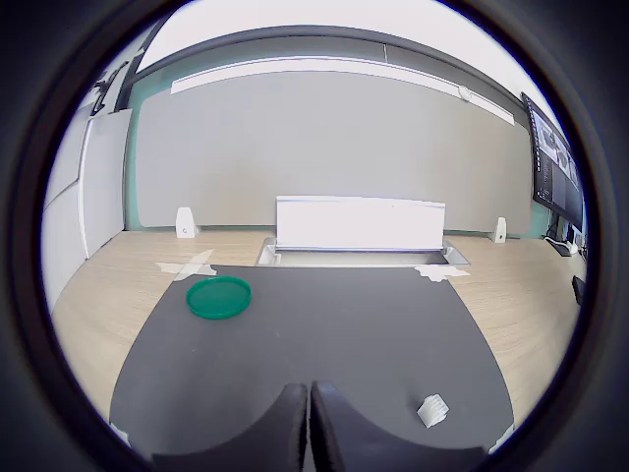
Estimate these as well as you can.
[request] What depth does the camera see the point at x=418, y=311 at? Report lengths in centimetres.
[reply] Looks like 29.8 cm.
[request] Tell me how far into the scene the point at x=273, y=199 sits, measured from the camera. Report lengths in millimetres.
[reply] Estimated at 483 mm.
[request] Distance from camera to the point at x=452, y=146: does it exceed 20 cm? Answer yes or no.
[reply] Yes
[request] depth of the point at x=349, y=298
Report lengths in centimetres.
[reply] About 32.6 cm.
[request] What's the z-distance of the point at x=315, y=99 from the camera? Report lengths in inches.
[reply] It's about 16.1 in away.
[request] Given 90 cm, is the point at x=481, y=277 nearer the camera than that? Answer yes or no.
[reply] Yes
